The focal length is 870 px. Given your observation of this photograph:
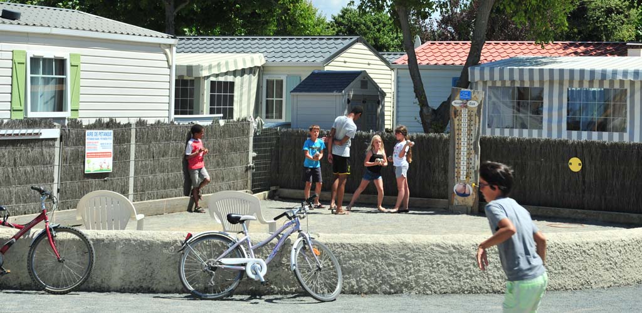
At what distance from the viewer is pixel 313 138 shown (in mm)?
15828

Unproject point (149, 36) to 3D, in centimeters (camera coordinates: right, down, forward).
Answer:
(-365, -256, 1845)

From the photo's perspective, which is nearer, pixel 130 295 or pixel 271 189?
pixel 130 295

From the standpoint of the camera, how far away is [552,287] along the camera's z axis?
29.2 ft

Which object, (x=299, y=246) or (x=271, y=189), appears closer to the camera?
(x=299, y=246)

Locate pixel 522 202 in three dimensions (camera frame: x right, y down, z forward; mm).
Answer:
(3665, 838, 15750)

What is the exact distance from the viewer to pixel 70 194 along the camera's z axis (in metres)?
13.3

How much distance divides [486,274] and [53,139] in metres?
7.23

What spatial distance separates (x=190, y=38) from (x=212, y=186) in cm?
1512

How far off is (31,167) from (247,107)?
1337 cm

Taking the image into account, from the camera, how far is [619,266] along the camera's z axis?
30.1 feet

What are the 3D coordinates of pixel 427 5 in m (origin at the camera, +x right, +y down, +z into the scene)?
(2.85, -4.03, 23.12)

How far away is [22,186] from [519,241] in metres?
8.73

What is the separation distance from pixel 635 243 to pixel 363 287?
3.05m

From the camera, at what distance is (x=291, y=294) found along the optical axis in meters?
8.45

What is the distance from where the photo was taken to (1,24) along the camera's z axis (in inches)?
603

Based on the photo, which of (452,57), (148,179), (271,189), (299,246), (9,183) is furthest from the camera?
(452,57)

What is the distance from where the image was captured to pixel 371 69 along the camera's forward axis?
2930 cm

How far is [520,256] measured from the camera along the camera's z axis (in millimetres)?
5660

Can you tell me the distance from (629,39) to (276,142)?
95.7 feet

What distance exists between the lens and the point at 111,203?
9672mm

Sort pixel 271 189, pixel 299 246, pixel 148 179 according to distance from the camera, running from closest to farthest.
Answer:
pixel 299 246 < pixel 148 179 < pixel 271 189

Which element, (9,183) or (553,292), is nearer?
(553,292)
